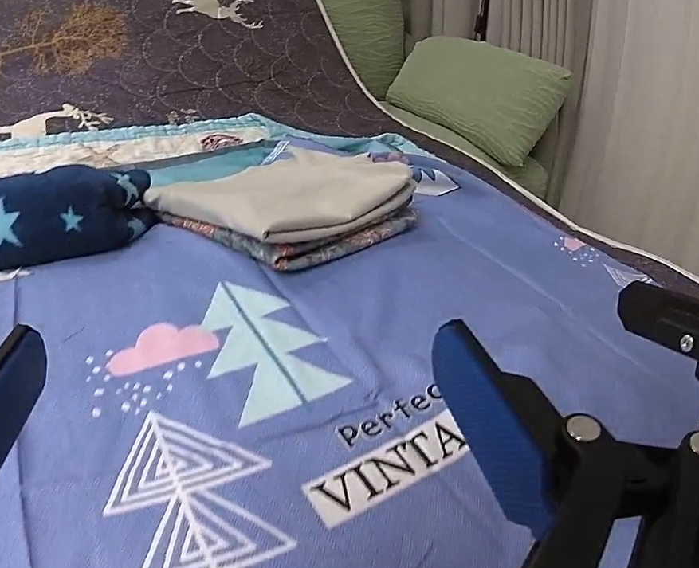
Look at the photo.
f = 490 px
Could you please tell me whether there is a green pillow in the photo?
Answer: Yes, there is a green pillow in the photo.
Compare the depth of pixel <541, 258> and pixel <359, 292>; which is closer to the camera?
Answer: Pixel <359, 292>.
For this image, determine the depth of the dark deer-print mattress cover near <58, 56>. [cm]
Answer: 93.4 centimeters.
Is pixel <269, 86> farther from the camera than pixel <211, 367>, or is it the other way around?
Answer: Pixel <269, 86>.
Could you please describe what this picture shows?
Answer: The picture shows black and blue gripper fingers in front of a bed with a blue printed cloth, folded fabrics, a dark blue item with stars and green cushions.
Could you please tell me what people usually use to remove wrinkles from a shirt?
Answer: A clothes iron
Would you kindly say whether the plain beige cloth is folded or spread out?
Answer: The plain beige cloth is folded.
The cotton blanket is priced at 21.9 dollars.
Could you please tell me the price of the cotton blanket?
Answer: The cotton blanket costs 21.9 dollars.
Calculate the distance from the dark deer-print mattress cover near <58, 56> to pixel <541, 258>. [cm]
Answer: 112.0 centimeters.
